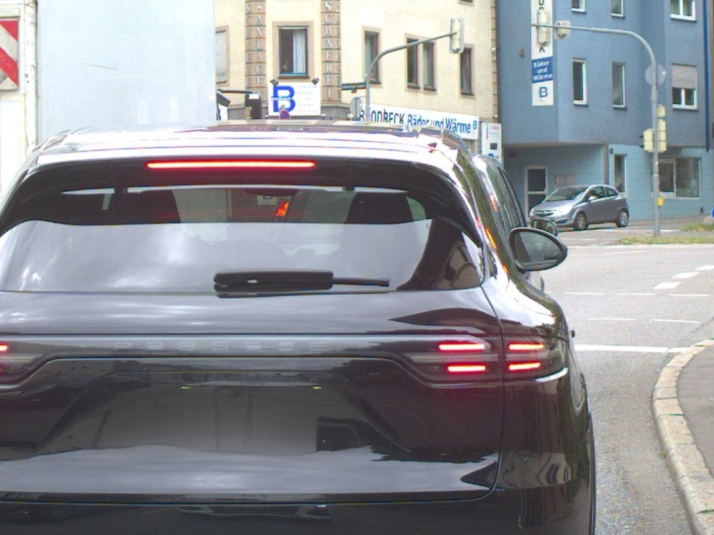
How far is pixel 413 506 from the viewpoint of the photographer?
18.2ft

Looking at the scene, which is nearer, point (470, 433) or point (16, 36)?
point (470, 433)

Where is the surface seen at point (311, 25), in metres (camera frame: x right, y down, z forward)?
(-1.38, -7.41, 68.94)

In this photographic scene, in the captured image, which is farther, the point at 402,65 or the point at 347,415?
the point at 402,65

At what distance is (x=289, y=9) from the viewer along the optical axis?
68.8 metres

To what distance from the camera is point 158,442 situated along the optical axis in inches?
218

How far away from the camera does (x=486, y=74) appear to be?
7733 centimetres

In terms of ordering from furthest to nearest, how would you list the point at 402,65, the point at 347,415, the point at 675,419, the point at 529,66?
the point at 529,66, the point at 402,65, the point at 675,419, the point at 347,415

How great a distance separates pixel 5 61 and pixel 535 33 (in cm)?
6643

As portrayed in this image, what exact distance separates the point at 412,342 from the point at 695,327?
16.0 metres

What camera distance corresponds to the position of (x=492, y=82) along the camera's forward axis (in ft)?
254

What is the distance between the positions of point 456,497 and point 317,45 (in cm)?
6421

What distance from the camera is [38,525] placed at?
5.67 metres

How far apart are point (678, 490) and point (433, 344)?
197 inches

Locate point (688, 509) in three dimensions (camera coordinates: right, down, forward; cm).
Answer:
(145, 106, 991)

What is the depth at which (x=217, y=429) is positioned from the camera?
18.5 ft

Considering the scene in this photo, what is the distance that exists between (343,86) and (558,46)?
39.4 feet

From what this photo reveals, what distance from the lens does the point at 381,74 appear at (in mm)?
70368

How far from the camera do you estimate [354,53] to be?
6895 centimetres

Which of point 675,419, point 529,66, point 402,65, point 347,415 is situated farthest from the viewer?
point 529,66

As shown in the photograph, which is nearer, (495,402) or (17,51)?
(495,402)

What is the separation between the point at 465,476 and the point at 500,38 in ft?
239

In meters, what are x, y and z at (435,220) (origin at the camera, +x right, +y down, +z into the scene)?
(0.20, -0.12, 5.64)
